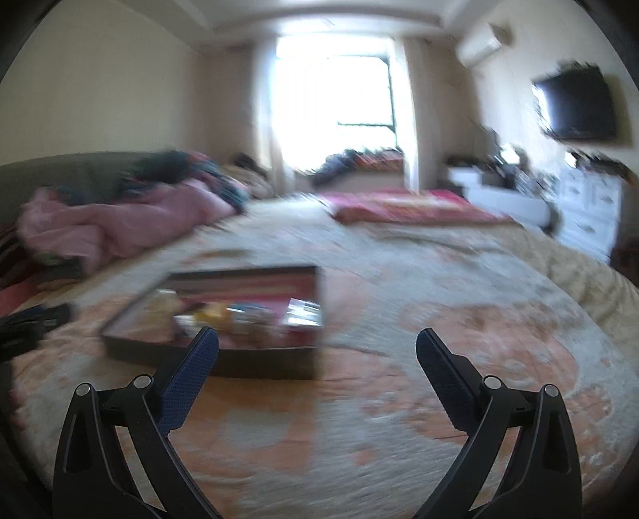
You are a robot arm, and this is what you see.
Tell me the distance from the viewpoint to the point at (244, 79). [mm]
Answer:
2381 mm
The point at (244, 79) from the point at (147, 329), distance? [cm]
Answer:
330.3 cm
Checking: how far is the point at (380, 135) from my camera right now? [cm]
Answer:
311.4 cm
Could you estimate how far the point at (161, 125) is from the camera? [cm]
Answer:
179.0 cm
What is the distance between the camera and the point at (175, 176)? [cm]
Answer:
120.0 cm
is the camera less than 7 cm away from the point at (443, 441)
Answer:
No
